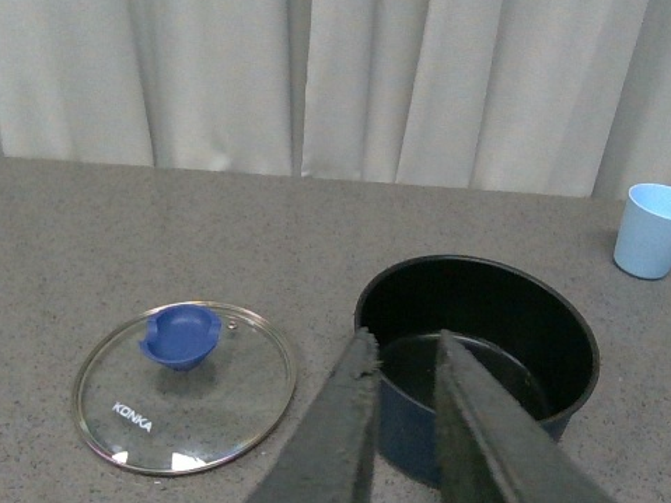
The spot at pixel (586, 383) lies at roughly 0.359 m from the camera.
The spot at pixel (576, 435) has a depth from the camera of 0.419 m.
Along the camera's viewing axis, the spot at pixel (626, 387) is 0.463 m out.
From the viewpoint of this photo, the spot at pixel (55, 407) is 0.415 m away.
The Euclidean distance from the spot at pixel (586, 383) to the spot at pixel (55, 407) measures 0.375 m.
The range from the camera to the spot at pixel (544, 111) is 0.668 m.
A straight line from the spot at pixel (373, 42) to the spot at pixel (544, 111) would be 0.222 m long.
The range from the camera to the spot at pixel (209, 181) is 0.715 m.
